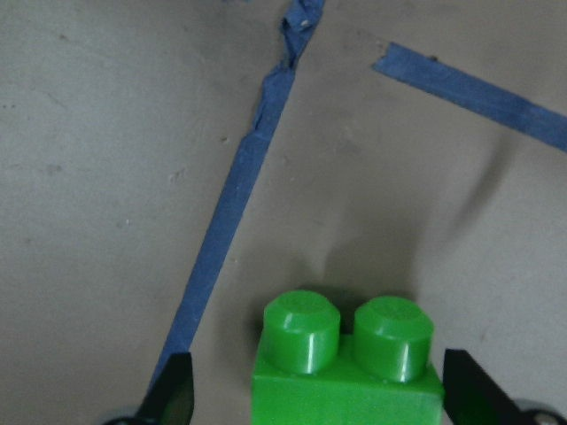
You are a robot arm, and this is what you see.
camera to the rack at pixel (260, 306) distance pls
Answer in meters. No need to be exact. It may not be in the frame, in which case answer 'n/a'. n/a
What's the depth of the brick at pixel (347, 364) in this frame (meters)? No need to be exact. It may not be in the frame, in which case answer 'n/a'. 0.14
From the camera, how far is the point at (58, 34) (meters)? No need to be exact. 0.14
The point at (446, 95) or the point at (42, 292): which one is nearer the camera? point at (446, 95)
